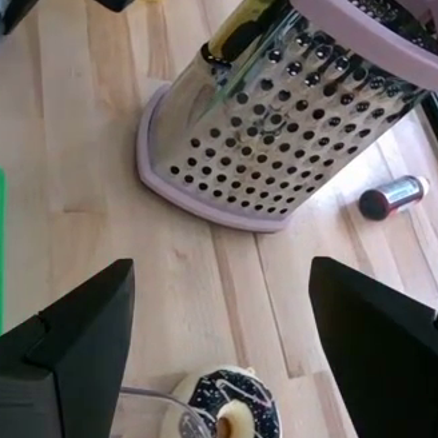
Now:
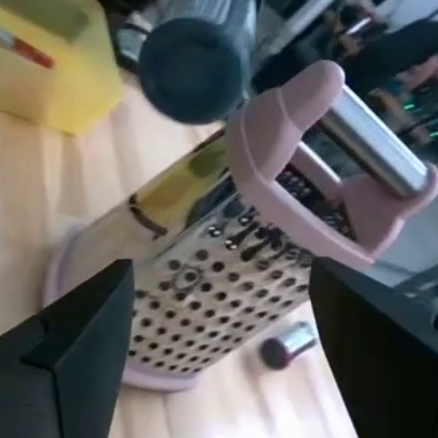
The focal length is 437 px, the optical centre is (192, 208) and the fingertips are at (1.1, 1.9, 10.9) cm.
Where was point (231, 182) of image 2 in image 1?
[288, 0]
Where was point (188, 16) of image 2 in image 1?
out of view
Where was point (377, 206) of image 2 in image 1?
out of view
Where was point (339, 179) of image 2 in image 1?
out of view
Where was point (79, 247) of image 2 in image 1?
[164, 104]
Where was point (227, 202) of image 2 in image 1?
[288, 24]
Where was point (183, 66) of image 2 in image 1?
out of view
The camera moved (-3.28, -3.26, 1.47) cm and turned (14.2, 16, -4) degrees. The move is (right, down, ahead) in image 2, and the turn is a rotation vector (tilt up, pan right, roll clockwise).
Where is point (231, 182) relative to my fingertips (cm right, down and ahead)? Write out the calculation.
Match in image 1: (288, 0)
Lens distortion: small
Without the rotation = (288, 0) rotated by (-14.2, -16, 4) degrees = (171, 127)
Parallax in x = 171 - 231 = -60 px
Pixels from centre = 171 - 192 = -21 px
Depth = (focal length * move right - pixels from centre * move ahead) / parallax = (437 * (-3.28) - (-21) * 1.47) / (-60) = (-1433.36 - (-30.87)) / (-60) = -1402.49 / (-60) = 23.4 cm
Right of the camera = (x - centre x) * depth / focal length = (231 - 192) * 23.4 / 437 = 2.1 cm
Down from the camera = (y - centre y) * depth / focal length = (182 - 208) * 23.4 / 437 = -1.4 cm
From the fingertips = (right, down, depth) - fingertips = (2.1, -1.4, 23.4) - (1.1, 1.9, 10.9) = (1.0, -3.3, 12.5) cm
If I closed now, would that point be between the fingertips? no
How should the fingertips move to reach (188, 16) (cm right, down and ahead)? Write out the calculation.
Match in image 1: out of view, so can't triangulate
Depth ~ 12.7 cm
Right of the camera = (x - centre x) * depth / focal length = (188 - 192) * 12.7 / 437 = -0.1 cm
Down from the camera = (y - centre y) * depth / focal length = (16 - 208) * 12.7 / 437 = -5.6 cm
From the fingertips = (right, down, depth) - fingertips = (-0.1, -5.6, 12.7) - (1.1, 1.9, 10.9) = (-1.2, -7.5, 1.8) cm
If I closed now, would that point be between the fingertips? no
